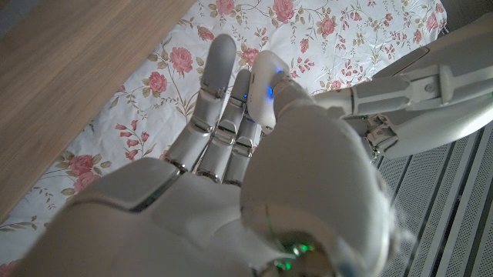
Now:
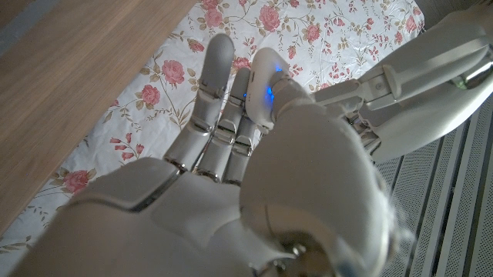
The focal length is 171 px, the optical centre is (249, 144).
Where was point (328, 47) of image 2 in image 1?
[343, 42]
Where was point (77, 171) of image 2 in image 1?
[82, 156]
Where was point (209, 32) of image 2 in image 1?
[220, 20]
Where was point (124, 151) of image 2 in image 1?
[129, 138]
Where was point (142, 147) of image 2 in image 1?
[147, 135]
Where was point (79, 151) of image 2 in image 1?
[85, 136]
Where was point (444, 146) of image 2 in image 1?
[455, 150]
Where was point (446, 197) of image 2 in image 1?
[451, 204]
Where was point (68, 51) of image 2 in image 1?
[74, 32]
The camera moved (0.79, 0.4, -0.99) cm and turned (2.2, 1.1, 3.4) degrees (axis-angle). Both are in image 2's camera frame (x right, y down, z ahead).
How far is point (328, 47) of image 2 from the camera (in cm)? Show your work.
Same point in image 1: (343, 42)
Lens distortion: small, but non-square pixels can throw off triangulation
Estimated depth ≈ 68.0 cm
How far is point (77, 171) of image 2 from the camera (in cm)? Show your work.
Same point in image 1: (82, 156)
Lens distortion: small
Without the rotation = (82, 156) rotated by (-2.2, -1.1, -3.4) degrees = (76, 173)
Shift in y = 173 - 171 = 2 px, too small to triangulate
Estimated depth ≈ 41.8 cm
